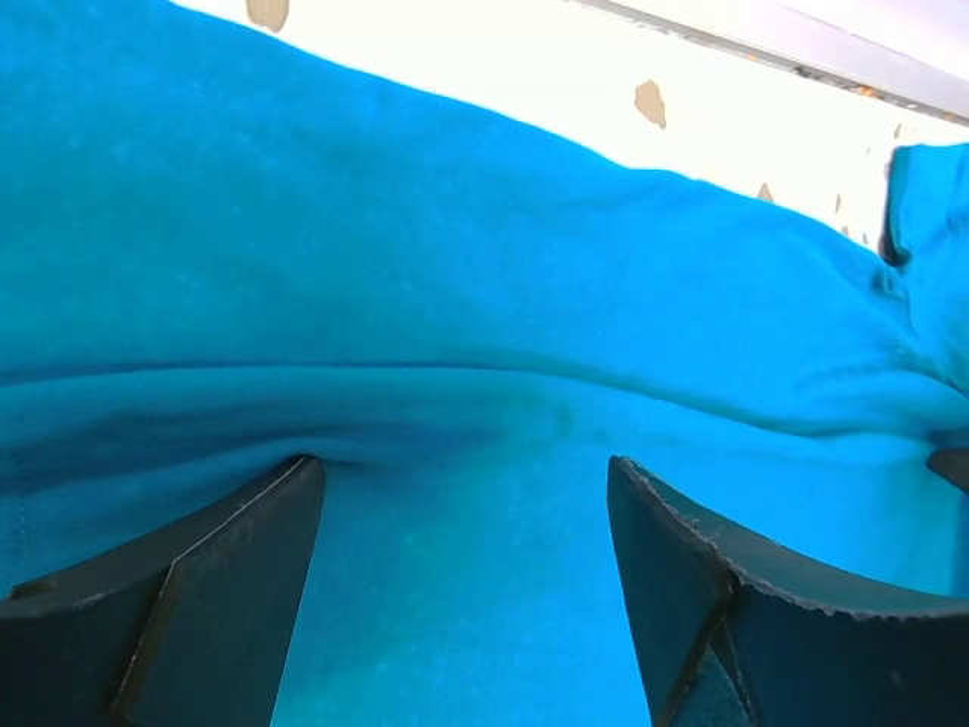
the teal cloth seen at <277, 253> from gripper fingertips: 2.7in
